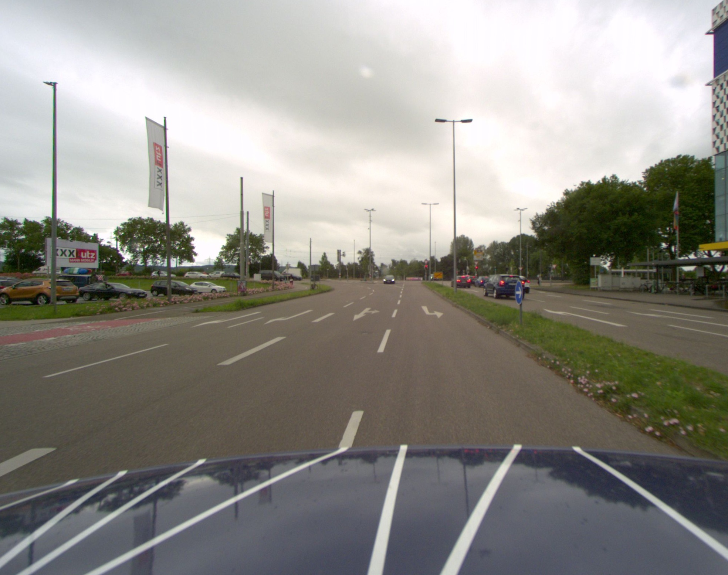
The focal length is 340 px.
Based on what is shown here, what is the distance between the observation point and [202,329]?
13359 millimetres

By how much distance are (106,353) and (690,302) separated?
2807cm

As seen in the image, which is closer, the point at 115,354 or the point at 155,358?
the point at 155,358

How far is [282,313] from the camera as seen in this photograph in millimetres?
17910

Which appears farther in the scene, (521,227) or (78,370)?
(521,227)

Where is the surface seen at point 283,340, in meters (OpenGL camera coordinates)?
(-2.14, -1.47, -9.76)

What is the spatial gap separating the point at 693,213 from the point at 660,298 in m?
38.1

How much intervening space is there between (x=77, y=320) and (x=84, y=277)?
86.5ft

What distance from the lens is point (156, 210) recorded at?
20.8 m

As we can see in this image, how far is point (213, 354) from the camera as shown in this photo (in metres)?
8.48

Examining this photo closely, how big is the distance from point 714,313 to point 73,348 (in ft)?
81.7

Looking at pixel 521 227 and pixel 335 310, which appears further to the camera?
pixel 521 227

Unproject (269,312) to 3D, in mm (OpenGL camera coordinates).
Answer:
(-4740, -1284, -18378)

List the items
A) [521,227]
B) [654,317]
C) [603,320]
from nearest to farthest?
[603,320], [654,317], [521,227]

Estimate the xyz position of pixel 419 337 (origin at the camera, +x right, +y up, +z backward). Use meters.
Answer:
(1.59, -1.36, -9.20)

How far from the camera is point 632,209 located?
2840cm

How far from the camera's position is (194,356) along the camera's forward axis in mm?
8386

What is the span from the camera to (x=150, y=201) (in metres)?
20.6

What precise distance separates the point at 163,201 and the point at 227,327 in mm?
12314

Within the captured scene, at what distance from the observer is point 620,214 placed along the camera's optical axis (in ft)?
94.0

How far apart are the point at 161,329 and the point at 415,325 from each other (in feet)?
32.0

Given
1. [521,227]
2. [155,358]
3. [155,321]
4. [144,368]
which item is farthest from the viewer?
[521,227]

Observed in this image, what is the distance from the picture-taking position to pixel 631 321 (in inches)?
420
